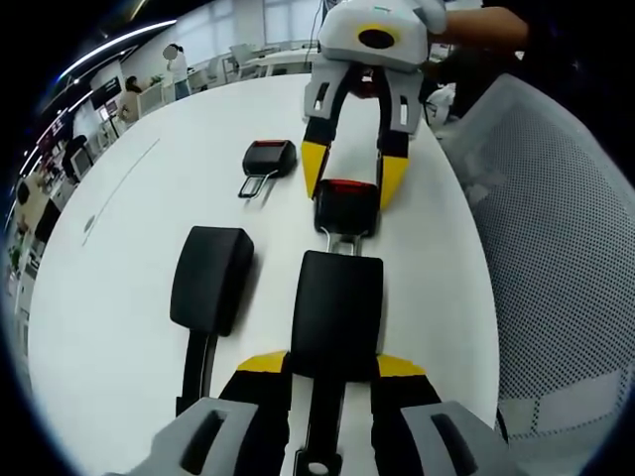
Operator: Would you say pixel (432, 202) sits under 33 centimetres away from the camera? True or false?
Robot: true
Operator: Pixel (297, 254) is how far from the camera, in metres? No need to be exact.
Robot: That's 0.16 metres.
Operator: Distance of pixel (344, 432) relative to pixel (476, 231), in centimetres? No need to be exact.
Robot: Approximately 21 centimetres.
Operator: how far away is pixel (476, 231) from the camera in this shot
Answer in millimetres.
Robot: Depth: 177 millimetres.
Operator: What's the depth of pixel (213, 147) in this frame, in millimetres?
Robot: That's 251 millimetres.
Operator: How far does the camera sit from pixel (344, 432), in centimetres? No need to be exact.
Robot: Close to 10 centimetres.
